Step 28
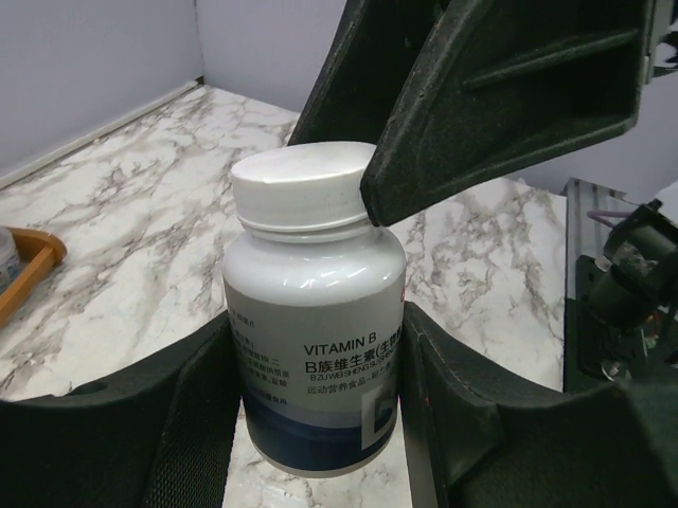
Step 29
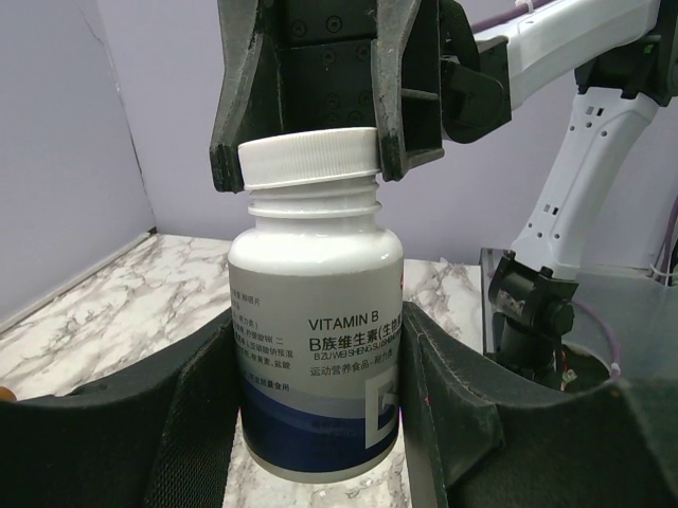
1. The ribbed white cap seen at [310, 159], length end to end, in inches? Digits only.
1.4
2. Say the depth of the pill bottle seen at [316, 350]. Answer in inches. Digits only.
4.1
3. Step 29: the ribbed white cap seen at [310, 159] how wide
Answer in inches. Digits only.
0.5
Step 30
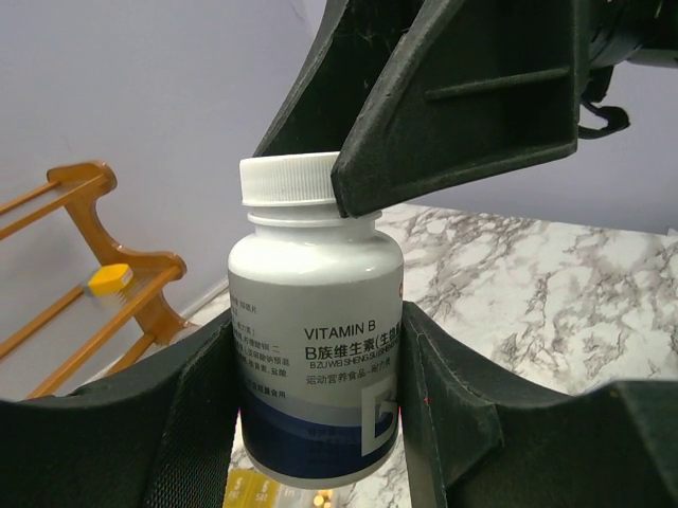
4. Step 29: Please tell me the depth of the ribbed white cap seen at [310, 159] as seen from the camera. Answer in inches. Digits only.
3.9
